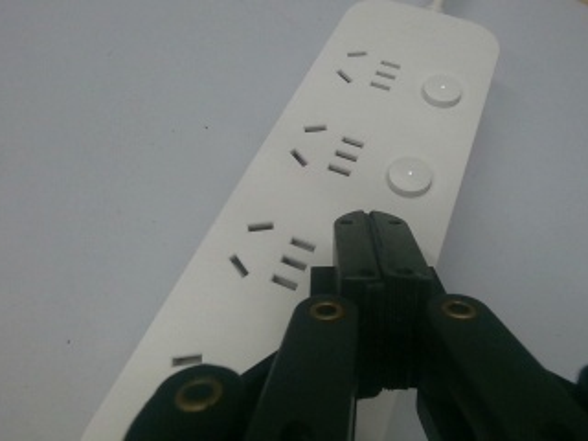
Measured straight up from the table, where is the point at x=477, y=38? Around 3.2 centimeters.
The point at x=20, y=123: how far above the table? Around 0.0 centimeters.
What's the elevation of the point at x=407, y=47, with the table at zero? Around 3.2 centimeters.
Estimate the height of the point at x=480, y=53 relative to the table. Around 3.2 centimeters.
